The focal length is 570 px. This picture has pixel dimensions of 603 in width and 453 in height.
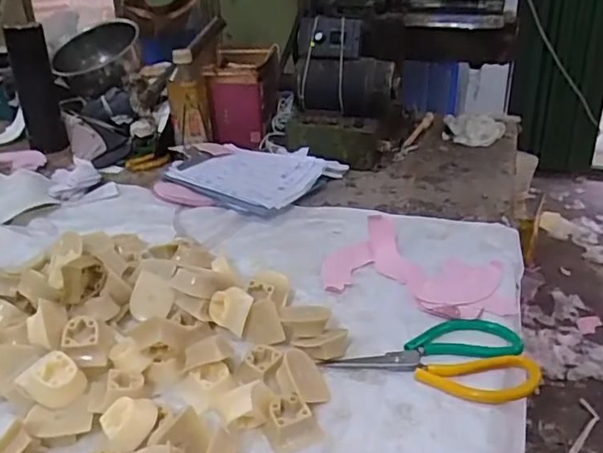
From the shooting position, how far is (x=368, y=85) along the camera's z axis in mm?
894

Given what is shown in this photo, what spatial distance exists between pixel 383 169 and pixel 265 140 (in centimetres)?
22.4

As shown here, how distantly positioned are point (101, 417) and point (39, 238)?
1.086ft

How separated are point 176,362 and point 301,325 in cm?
11.7

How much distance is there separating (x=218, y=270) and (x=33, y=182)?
43.6 centimetres

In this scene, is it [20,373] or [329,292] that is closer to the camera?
[20,373]

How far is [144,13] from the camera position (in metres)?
2.306

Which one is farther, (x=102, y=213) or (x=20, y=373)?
(x=102, y=213)

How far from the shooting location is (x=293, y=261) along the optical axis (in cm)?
70.1

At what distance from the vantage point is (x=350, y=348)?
547 millimetres

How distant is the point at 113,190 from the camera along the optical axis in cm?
86.0

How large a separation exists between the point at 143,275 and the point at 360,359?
0.238m

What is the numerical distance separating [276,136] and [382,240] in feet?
1.296

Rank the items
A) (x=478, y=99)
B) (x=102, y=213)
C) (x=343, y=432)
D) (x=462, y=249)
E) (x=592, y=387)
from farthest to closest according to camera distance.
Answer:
1. (x=478, y=99)
2. (x=592, y=387)
3. (x=102, y=213)
4. (x=462, y=249)
5. (x=343, y=432)

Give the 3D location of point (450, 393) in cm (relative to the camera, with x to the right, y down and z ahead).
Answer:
(12.7, 14.3, 49.0)

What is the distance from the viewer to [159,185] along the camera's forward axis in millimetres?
855

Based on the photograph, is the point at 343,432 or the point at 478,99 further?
the point at 478,99

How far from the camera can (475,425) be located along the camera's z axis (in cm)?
45.8

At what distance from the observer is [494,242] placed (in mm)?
710

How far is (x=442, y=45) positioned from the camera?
92.0 centimetres

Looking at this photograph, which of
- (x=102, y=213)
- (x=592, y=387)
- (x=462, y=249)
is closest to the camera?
(x=462, y=249)

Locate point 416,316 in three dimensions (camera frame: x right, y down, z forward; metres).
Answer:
(0.116, 0.091, 0.576)

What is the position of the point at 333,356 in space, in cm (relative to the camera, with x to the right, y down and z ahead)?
(2.9, 11.8, 51.8)
